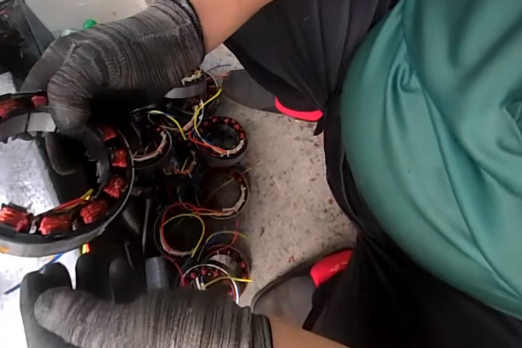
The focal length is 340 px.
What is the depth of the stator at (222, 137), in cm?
75.7
